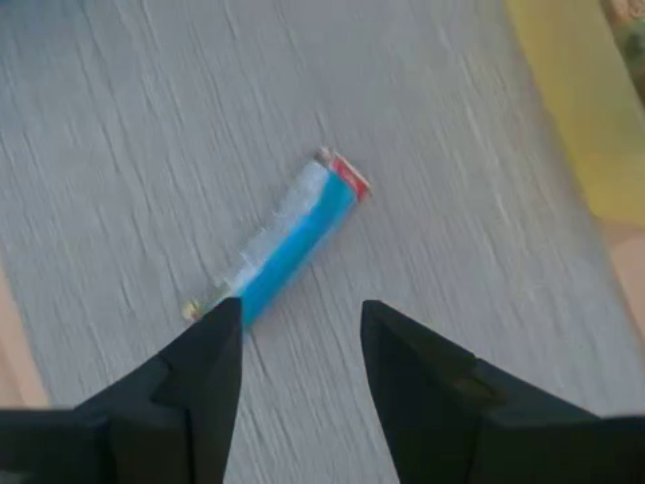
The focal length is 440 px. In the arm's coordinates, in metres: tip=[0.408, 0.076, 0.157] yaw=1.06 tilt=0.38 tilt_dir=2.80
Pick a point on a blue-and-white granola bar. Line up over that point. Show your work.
Blue-and-white granola bar: at (284, 242)
Going straight down, the gripper lands at: (302, 279)
Error right in the picture ~ -0.011 m
Error up in the picture ~ 0.021 m
Picture right, in the arm's axes = (cos(yaw), sin(yaw)) = (cos(1.06), sin(1.06)) = (0.489, 0.872)
Picture up, in the arm's axes = (-sin(yaw), cos(yaw)) = (-0.872, 0.489)
Move = error right * picture right + error up * picture up = -0.011 * (0.489, 0.872) + 0.021 * (-0.872, 0.489) = (-0.024, 0.001) m
New position = tip + move = (0.408, 0.076) + (-0.024, 0.001) = (0.384, 0.077) m
Length of the move = sqrt((-0.024)**2 + 0.001**2) = 0.024 m
Lined up before moving (within 0.02 m)? 0.024 >= 0.02, so no
